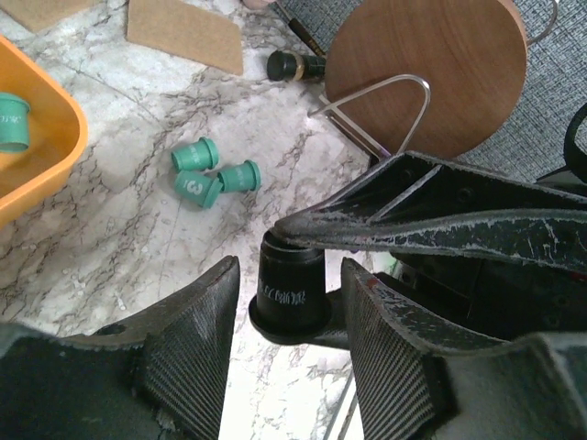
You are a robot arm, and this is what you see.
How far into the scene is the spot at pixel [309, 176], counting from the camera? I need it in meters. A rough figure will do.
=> 0.49m
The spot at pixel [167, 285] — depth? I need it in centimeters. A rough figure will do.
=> 34cm
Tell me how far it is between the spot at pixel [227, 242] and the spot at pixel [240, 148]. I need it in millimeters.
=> 129mm
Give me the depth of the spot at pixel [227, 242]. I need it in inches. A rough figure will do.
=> 15in
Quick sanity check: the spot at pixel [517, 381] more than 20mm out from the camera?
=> yes
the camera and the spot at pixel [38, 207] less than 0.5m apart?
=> yes
